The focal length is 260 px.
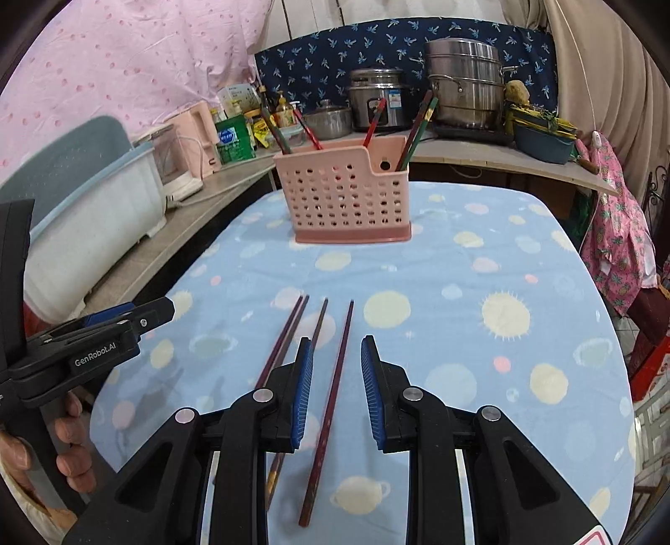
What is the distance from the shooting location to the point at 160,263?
362 millimetres

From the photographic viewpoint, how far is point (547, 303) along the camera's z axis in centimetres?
23.5

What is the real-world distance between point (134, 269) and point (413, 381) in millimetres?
456

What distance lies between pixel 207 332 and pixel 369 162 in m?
0.301

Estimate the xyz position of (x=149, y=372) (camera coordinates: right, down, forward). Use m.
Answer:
(-0.249, 0.121, 0.264)

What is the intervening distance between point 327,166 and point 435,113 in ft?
2.281

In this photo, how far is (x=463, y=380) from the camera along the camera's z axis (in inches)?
8.02

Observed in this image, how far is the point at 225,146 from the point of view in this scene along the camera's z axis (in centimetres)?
72.4

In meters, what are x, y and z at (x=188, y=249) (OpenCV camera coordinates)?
(-0.301, -0.065, 0.464)

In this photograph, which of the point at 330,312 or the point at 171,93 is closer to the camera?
the point at 330,312

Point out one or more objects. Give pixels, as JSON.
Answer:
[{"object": "rice cooker", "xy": [377, 100]}]

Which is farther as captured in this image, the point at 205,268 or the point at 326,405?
the point at 205,268

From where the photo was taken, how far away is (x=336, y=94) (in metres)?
1.020

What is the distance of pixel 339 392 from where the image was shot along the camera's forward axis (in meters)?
0.221

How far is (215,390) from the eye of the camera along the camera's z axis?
239mm

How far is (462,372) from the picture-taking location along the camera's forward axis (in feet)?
0.687

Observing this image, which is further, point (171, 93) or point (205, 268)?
point (171, 93)

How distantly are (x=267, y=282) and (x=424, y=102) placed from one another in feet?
1.097
